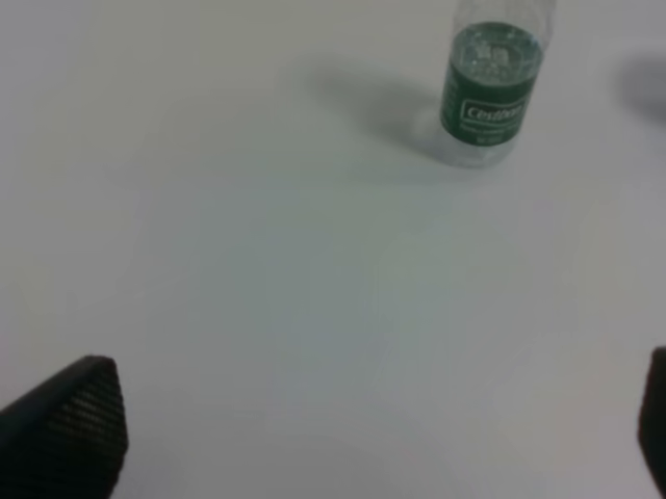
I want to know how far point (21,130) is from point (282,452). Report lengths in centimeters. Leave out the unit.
31.4
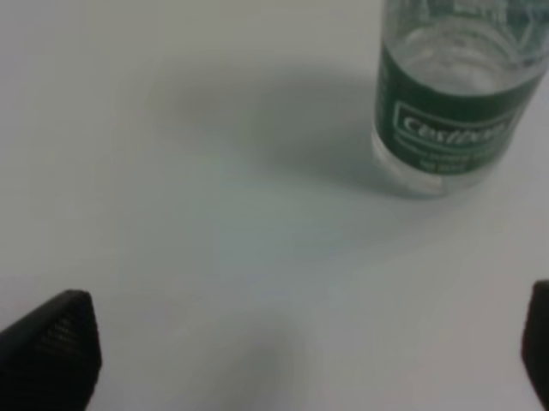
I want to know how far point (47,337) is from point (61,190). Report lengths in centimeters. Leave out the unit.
14.8
